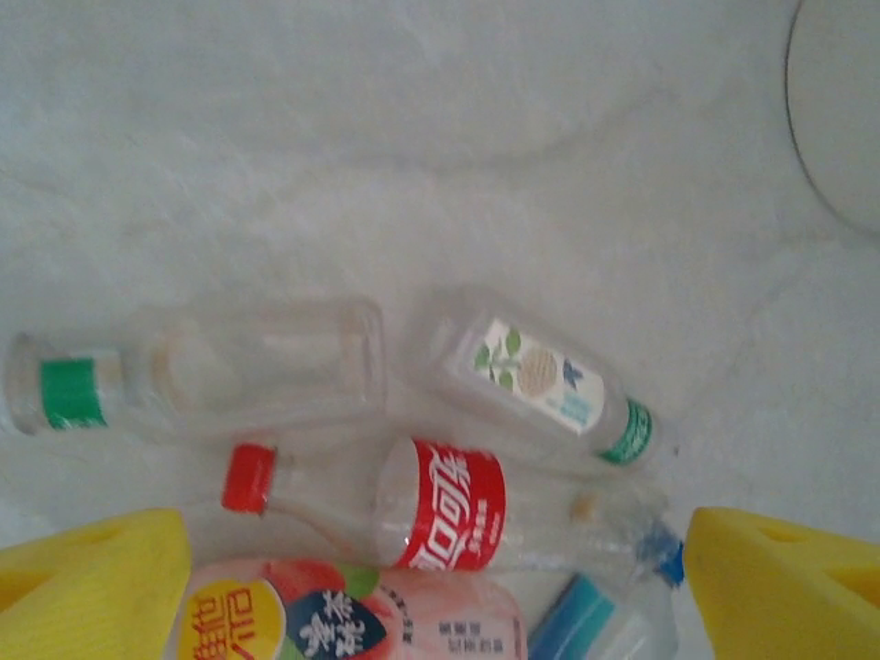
If the column index for the leaf-label bottle at column 530, row 371 were accidentally copied from the green-banded bottle at column 208, row 365, would it be too small or too large, with columns numbered left to right?
too small

If a plate must go to the right of both the green-banded bottle at column 208, row 365 and the cola bottle at column 440, row 503 in the image, which one must it go beside, the cola bottle at column 440, row 503 or the green-banded bottle at column 208, row 365?
the cola bottle

If the image is cropped to the columns between its right edge and the pink bottle at column 359, row 618's center, is the leaf-label bottle at column 530, row 371's center inside the crop?
yes

